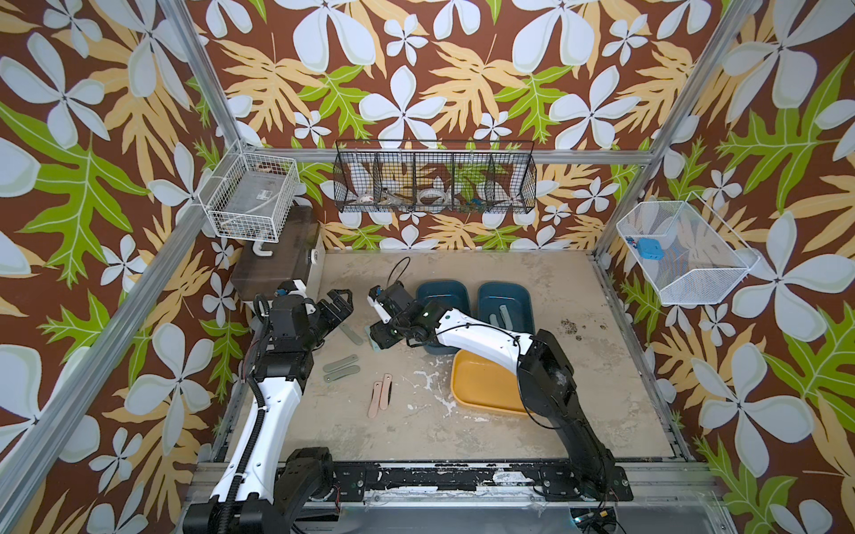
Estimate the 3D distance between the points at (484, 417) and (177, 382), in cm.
72.3
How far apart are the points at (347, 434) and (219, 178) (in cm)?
72.6
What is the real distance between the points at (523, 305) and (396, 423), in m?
0.527
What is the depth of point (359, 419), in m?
0.856
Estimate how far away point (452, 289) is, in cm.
105.4
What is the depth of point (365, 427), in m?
0.842
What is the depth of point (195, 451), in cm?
77.3
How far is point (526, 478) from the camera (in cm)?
76.8
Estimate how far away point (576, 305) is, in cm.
108.2
